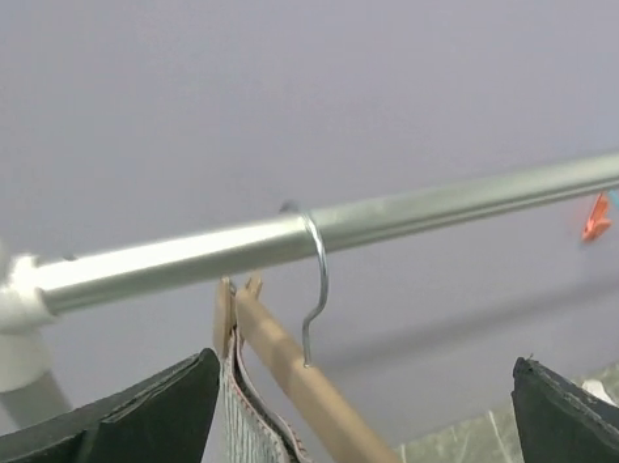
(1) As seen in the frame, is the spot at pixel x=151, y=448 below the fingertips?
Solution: Yes.
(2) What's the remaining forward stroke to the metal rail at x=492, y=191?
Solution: About 3.7 in along the axis.
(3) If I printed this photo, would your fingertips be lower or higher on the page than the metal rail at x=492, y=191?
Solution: In the photo, the fingertips appear lower than the metal rail at x=492, y=191.
